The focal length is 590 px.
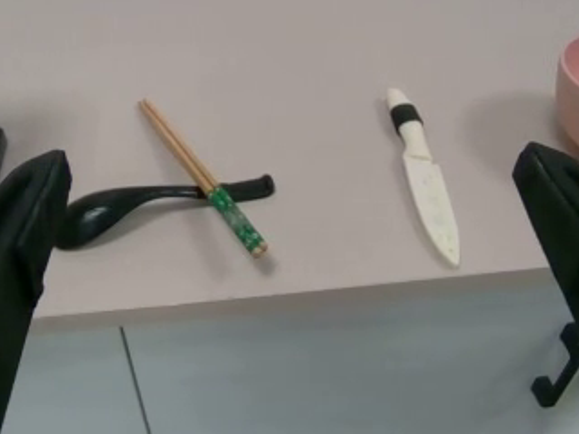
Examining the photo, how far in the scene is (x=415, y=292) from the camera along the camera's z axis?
398 mm

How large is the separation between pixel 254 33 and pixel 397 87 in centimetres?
18.0

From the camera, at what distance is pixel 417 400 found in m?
0.537

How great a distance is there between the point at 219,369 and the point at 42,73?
0.348 meters

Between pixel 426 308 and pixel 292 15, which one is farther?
pixel 292 15

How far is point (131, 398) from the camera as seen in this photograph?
18.23 inches

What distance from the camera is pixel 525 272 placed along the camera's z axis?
0.404 metres

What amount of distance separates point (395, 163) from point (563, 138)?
15.3 centimetres

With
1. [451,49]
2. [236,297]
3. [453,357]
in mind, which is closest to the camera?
[236,297]

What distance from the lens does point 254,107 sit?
0.541 meters

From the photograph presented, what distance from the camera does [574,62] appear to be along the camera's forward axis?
0.500m

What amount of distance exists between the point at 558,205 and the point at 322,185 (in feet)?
1.150

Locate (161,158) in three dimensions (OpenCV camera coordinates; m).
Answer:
(-0.105, -0.048, 0.480)

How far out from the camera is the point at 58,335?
0.397 meters

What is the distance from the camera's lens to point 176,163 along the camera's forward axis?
1.565ft

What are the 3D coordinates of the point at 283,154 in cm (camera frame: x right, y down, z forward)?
(-0.6, -5.1, 49.0)

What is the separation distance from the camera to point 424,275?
39.6 centimetres

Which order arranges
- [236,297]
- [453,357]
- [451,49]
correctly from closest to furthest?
1. [236,297]
2. [453,357]
3. [451,49]

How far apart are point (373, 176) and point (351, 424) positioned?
0.234 m

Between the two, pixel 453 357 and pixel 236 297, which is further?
pixel 453 357

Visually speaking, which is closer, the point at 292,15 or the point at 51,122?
the point at 51,122

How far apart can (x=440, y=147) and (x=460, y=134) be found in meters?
0.028

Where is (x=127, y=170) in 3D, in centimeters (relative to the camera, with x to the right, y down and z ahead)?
(-13.0, -3.7, 46.8)
